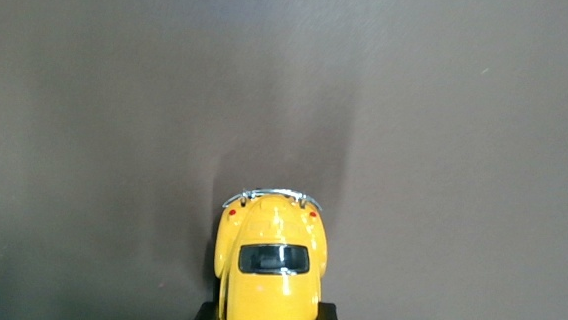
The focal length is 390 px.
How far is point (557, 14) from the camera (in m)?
0.186
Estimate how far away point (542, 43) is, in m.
0.187
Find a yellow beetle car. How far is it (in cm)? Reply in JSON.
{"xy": [271, 239], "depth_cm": 14.8}
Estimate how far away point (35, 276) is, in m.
0.168
